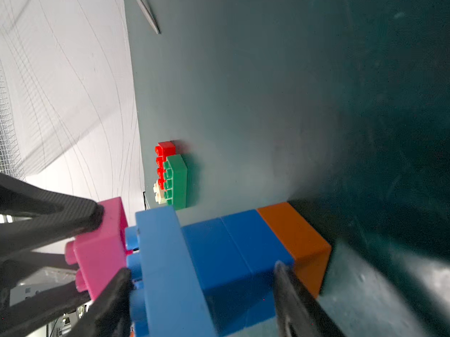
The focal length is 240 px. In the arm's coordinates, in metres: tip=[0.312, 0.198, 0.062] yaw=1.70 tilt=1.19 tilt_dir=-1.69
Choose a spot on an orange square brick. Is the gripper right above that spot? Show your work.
Orange square brick: at (296, 231)
Going straight down, the gripper lands at: (305, 249)
Error right in the image ≈ 0.003 m
Error up in the image ≈ 0.013 m
Image right, in the arm's axes = (cos(yaw), sin(yaw)) = (cos(1.70), sin(1.70)) = (-0.129, 0.992)
Image up, in the arm's axes = (-sin(yaw), cos(yaw)) = (-0.992, -0.129)
Move = error right * image right + error up * image up = 0.003 * (-0.129, 0.992) + 0.013 * (-0.992, -0.129) = (-0.013, 0.001) m
New position = tip + move = (0.312, 0.198) + (-0.013, 0.001) = (0.299, 0.199) m
Distance to move = sqrt((-0.013)^2 + 0.001^2) = 0.013 m
Lined up (within 0.02 m)? 0.013 < 0.02, so yes
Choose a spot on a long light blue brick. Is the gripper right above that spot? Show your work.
Long light blue brick: at (164, 268)
Going straight down, the gripper lands at: (305, 249)
Error right in the image ≈ 0.005 m (measured parallel to the ground, though from here the point appears left of the landing spot)
Error up in the image ≈ 0.014 m (measured parallel to the ground, though from here the point appears below the landing spot)
Image right, in the arm's axes = (cos(yaw), sin(yaw)) = (cos(1.70), sin(1.70)) = (-0.129, 0.992)
Image up, in the arm's axes = (-sin(yaw), cos(yaw)) = (-0.992, -0.129)
Move = error right * image right + error up * image up = 0.005 * (-0.129, 0.992) + 0.014 * (-0.992, -0.129) = (-0.015, 0.003) m
New position = tip + move = (0.312, 0.198) + (-0.015, 0.003) = (0.297, 0.201) m
Distance to move = sqrt((-0.015)^2 + 0.003^2) = 0.015 m
Lined up (within 0.02 m)? 0.015 < 0.02, so yes
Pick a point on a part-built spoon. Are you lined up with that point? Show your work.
Part-built spoon: at (220, 265)
Going straight down, the gripper lands at: (305, 249)
Error right in the image ≈ 0.005 m (measured parallel to the ground, though from here the point appears left of the landing spot)
Error up in the image ≈ 0.009 m (measured parallel to the ground, though from here the point appears below the landing spot)
Image right, in the arm's axes = (cos(yaw), sin(yaw)) = (cos(1.70), sin(1.70)) = (-0.129, 0.992)
Image up, in the arm's axes = (-sin(yaw), cos(yaw)) = (-0.992, -0.129)
Move = error right * image right + error up * image up = 0.005 * (-0.129, 0.992) + 0.009 * (-0.992, -0.129) = (-0.010, 0.004) m
New position = tip + move = (0.312, 0.198) + (-0.010, 0.004) = (0.302, 0.202) m
Distance to move = sqrt((-0.010)^2 + 0.004^2) = 0.011 m
Lined up (within 0.02 m)? 0.011 < 0.02, so yes
